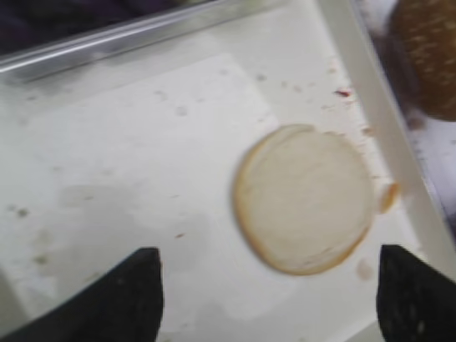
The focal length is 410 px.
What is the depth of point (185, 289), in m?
0.231
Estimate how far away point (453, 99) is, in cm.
24.4
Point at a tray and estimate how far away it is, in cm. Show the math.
Position in the image: (123, 146)
Edge pixels: (9, 288), (417, 166)
Size in pixels = sqrt((417 - 9)^2 + (288 - 166)^2) = 426 px
Real size: about 24.2 cm
Distance from the camera = focal length * real size / size in pixels = 410 * 24.2 / 426 = 23.3 cm
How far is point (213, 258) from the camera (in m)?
0.237
